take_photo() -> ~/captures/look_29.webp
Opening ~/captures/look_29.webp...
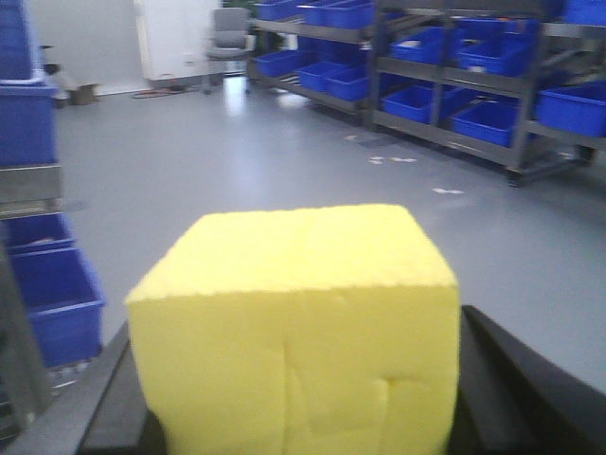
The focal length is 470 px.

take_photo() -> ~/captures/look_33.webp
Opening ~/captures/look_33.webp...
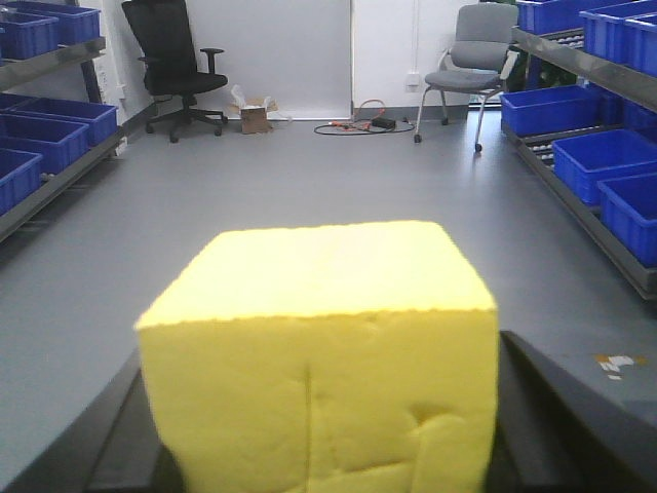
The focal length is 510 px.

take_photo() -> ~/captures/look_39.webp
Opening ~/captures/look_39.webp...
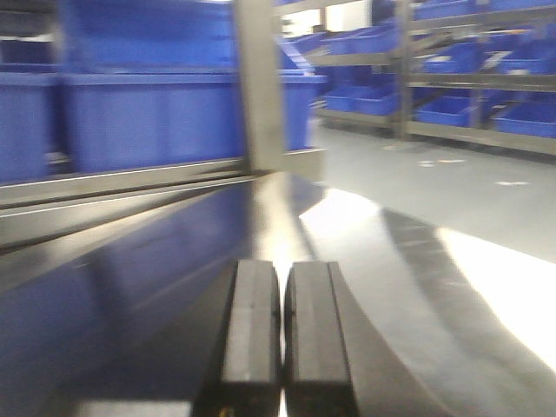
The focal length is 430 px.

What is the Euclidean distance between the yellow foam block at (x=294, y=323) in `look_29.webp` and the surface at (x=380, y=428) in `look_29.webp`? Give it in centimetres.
2.5 cm
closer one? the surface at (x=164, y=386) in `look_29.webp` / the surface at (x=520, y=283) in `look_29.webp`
the surface at (x=164, y=386) in `look_29.webp`
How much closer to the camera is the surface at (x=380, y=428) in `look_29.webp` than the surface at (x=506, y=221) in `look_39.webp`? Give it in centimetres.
180.8 cm
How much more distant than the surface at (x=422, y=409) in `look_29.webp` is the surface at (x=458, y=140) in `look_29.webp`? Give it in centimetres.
280.4 cm
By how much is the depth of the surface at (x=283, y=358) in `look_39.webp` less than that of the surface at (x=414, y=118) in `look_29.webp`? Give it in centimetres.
306.7 cm
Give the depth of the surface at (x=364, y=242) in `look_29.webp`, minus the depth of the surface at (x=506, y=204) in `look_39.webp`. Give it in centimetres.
-194.7 cm
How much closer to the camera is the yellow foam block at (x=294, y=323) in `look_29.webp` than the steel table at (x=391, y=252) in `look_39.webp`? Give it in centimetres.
37.6 cm
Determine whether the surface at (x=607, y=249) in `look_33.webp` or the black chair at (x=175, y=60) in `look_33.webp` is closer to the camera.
the surface at (x=607, y=249) in `look_33.webp`
